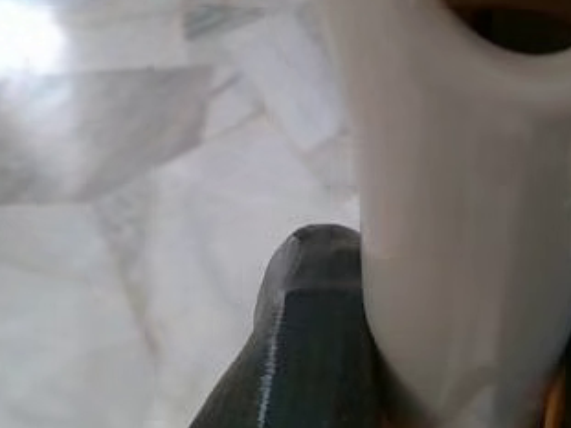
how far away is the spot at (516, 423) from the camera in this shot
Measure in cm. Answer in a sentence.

The spot at (516, 423) lies at roughly 7.3 cm from the camera.

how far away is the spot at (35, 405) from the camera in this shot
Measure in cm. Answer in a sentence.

The spot at (35, 405) lies at roughly 102.9 cm from the camera.

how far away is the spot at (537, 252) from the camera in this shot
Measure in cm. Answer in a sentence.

The spot at (537, 252) lies at roughly 5.9 cm from the camera.

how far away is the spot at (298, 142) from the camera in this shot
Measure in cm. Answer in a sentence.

The spot at (298, 142) lies at roughly 120.7 cm from the camera.

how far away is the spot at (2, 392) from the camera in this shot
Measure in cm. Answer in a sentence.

The spot at (2, 392) lies at roughly 105.5 cm from the camera.

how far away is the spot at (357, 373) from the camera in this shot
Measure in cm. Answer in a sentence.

The spot at (357, 373) lies at roughly 6.6 cm from the camera.

